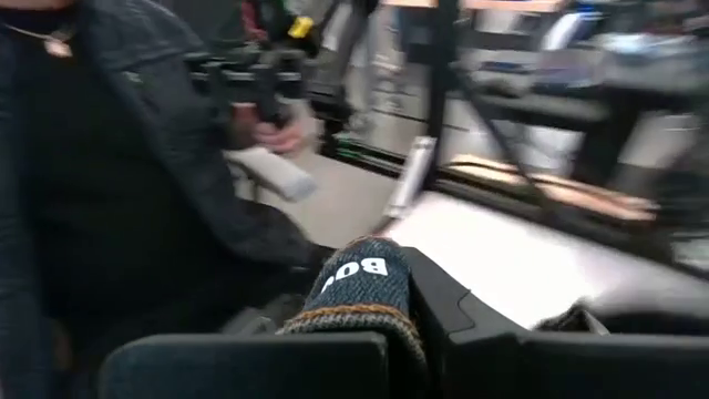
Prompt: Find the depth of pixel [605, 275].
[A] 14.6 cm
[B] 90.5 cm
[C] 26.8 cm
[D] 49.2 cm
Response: D

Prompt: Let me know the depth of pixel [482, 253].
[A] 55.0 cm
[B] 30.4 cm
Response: A

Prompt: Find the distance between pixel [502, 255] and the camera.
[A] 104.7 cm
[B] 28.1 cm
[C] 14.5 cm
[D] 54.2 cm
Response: D

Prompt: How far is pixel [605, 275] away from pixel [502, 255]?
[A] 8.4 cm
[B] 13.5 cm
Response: B

